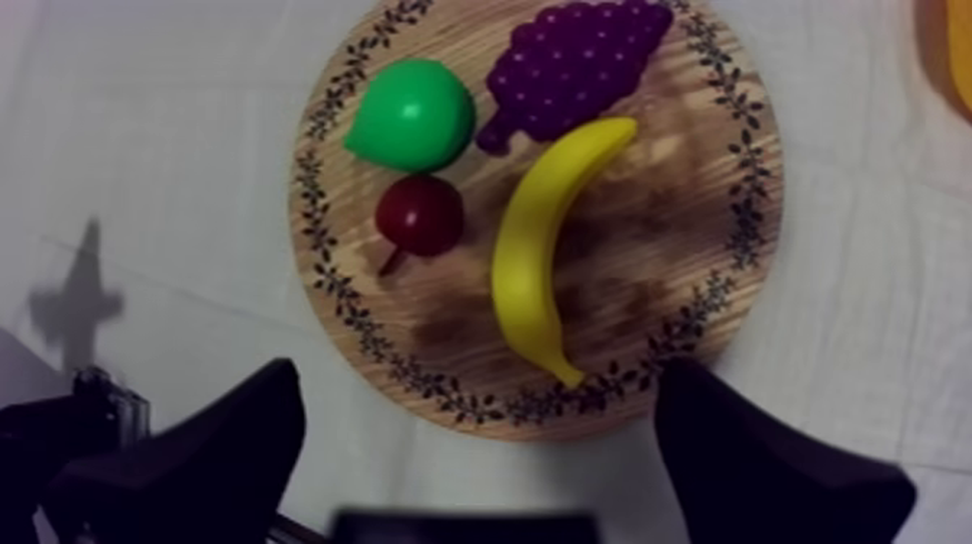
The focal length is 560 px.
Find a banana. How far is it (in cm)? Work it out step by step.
Location: (585, 149)
Edge pixels: (529, 360), (578, 128)
Span in pixels = sqrt((578 - 529)^2 + (360 - 128)^2) = 237 px
Real span ≈ 12.5 cm
Depth = focal length * real span / span in pixels = 560 * 12.5 / 237 = 29.5 cm
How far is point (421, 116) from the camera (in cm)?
28.8
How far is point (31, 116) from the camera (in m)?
0.48
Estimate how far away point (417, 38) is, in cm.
33.8
